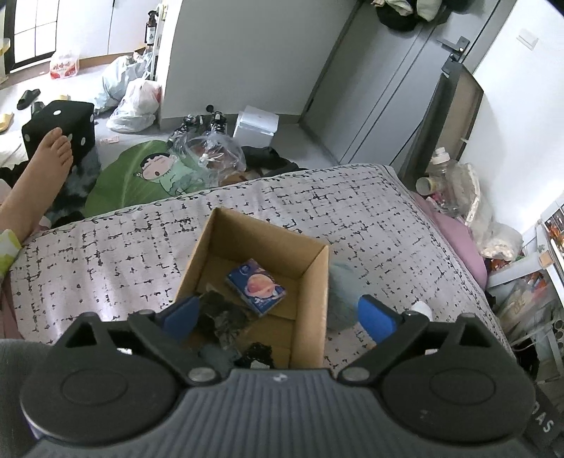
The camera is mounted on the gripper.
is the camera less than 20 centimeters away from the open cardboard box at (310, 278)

No.

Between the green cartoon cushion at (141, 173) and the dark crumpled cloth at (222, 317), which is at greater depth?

The green cartoon cushion.

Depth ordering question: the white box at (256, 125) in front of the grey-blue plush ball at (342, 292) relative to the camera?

No.

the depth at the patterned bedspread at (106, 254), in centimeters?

30.5 centimeters.

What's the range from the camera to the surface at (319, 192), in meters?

0.521 meters.

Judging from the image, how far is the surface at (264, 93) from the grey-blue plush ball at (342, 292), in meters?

1.343 meters.

